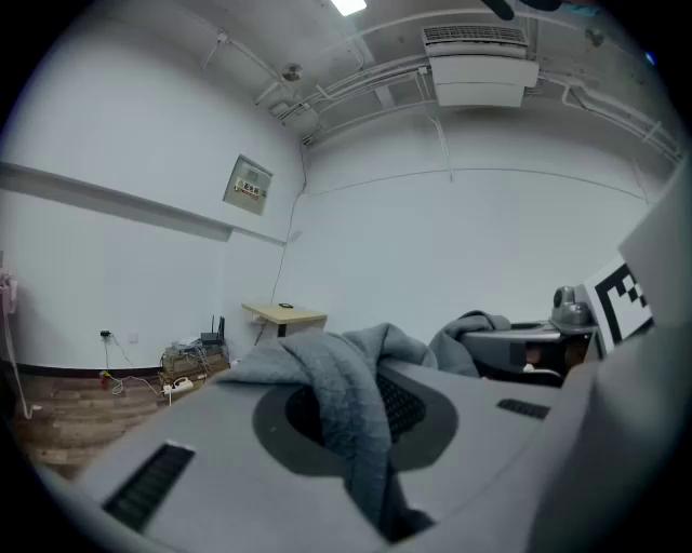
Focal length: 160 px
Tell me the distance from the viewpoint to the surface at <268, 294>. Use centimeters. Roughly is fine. 171 cm
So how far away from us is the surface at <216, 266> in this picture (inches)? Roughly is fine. 50 in
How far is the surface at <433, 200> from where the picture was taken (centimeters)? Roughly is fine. 118 cm
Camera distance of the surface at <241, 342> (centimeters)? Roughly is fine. 142 cm
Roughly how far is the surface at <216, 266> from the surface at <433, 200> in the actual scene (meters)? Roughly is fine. 2.00 m
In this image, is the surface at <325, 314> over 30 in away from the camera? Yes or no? Yes
